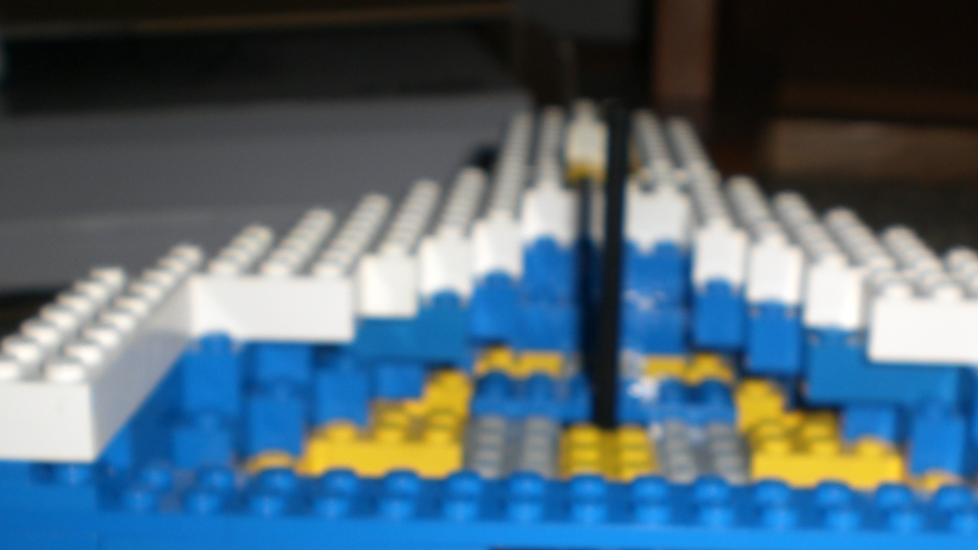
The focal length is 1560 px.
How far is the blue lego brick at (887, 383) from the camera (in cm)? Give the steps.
Edges: (803, 366), (960, 371)
True size: about 2.6 cm
Size in pixels = sqrt((960 - 803)^2 + (371 - 366)^2) = 157 px
Depth = focal length * true size / size in pixels = 1560 * 2.6 / 157 = 25.8 cm
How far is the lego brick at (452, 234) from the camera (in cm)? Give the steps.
Edges: (464, 168), (446, 292)
True size: about 2.4 cm
Size in pixels = sqrt((464 - 446)^2 + (292 - 168)^2) = 125 px
Depth = focal length * true size / size in pixels = 1560 * 2.4 / 125 = 30.0 cm
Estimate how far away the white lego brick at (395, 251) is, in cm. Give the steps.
Edges: (416, 181), (388, 318)
True size: about 2.5 cm
Size in pixels = sqrt((416 - 388)^2 + (318 - 181)^2) = 140 px
Depth = focal length * true size / size in pixels = 1560 * 2.5 / 140 = 27.9 cm
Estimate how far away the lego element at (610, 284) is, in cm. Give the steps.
Edges: (616, 101), (599, 424)
True size: about 5.5 cm
Size in pixels = sqrt((616 - 599)^2 + (424 - 101)^2) = 323 px
Depth = focal length * true size / size in pixels = 1560 * 5.5 / 323 = 26.6 cm
